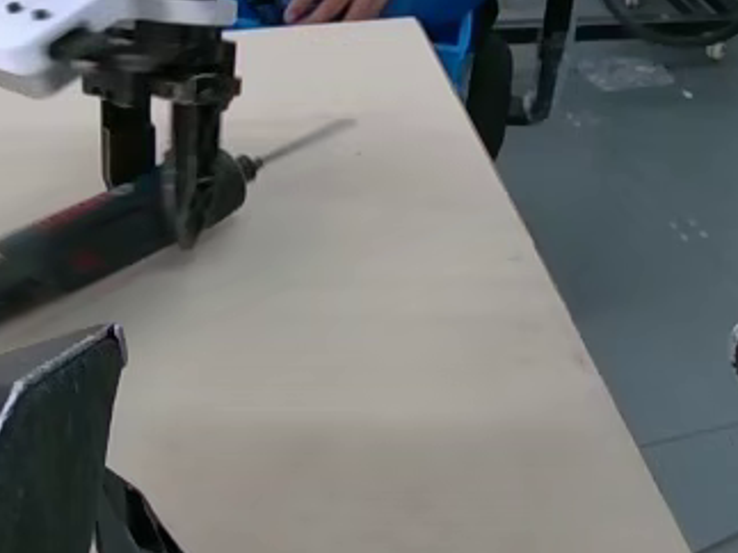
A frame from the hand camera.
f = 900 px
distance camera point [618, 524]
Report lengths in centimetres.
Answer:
32.3 cm.
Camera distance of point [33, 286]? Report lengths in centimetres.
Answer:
41.0 cm.
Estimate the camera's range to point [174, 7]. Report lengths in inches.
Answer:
14.9 in.
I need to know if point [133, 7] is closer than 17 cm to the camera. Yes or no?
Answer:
No.
